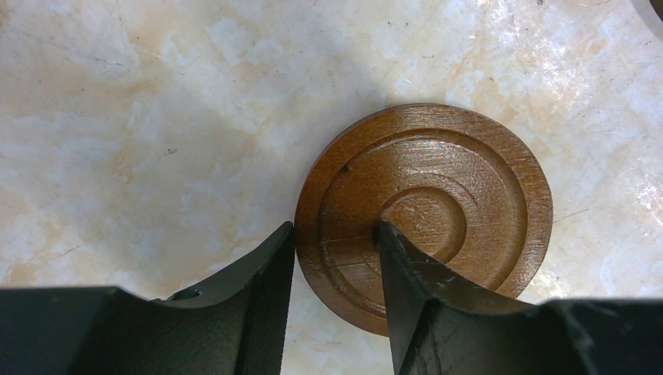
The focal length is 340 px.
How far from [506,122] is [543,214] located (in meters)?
0.043

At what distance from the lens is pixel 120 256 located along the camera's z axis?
16.3 centimetres

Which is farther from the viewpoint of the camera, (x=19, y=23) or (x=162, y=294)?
(x=162, y=294)

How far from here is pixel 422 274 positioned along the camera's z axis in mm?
89

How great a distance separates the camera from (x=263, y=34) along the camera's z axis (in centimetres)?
13.2

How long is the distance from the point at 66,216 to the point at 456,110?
0.599ft

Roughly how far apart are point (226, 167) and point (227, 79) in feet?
0.123

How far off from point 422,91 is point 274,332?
10.4 cm

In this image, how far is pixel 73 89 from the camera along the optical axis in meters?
0.140

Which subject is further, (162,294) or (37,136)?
(162,294)

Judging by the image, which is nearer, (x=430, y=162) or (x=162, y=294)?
(x=430, y=162)

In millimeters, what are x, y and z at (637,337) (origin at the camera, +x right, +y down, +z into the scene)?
(28, 14, 31)

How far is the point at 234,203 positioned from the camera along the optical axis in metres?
0.154

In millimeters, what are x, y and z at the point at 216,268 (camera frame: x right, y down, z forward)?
(-59, 39, 164)

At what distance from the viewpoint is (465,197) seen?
143mm

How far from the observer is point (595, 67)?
132mm

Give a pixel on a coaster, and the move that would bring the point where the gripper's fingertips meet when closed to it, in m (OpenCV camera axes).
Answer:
(438, 180), offset (0.042, -0.022, -0.008)

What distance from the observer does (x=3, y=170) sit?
0.151m
